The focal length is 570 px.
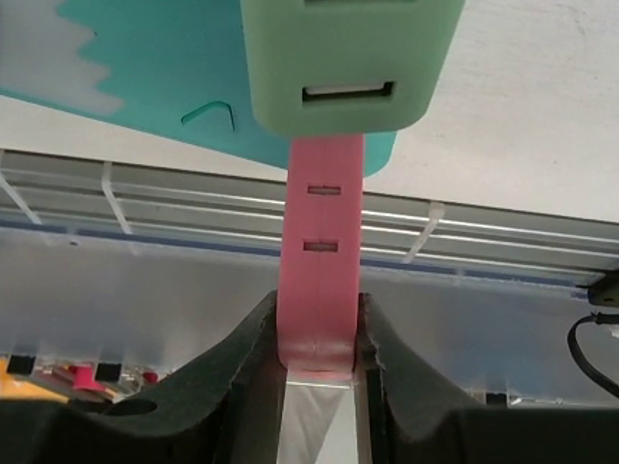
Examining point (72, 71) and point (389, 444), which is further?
point (72, 71)

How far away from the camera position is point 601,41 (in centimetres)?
16.5

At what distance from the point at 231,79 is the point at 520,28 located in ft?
0.294

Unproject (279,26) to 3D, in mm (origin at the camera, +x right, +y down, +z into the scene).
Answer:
(-4, -28, 77)

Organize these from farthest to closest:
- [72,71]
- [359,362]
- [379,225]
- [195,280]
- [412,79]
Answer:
[195,280]
[379,225]
[72,71]
[359,362]
[412,79]

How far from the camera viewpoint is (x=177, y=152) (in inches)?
9.82

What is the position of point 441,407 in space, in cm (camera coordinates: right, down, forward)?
(1.8, 2.4, 7.6)

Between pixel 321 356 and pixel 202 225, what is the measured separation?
8.68 inches

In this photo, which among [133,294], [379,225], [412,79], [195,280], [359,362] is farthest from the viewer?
[133,294]

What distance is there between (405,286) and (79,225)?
209 millimetres

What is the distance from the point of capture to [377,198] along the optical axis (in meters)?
0.280

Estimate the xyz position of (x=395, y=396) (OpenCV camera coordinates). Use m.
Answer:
(0.012, 0.024, 0.080)

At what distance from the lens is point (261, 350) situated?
0.350 feet

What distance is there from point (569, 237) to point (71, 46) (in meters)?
0.262

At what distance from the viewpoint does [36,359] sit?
752 mm

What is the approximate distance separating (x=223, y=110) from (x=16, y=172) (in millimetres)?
188

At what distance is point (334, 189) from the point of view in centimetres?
12.1

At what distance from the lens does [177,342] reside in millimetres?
615

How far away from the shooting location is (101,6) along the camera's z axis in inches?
4.57

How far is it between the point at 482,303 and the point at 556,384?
348 mm

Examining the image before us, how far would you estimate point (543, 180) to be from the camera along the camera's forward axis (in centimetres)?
24.2

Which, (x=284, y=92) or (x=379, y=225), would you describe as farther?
(x=379, y=225)

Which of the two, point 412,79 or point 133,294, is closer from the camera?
point 412,79
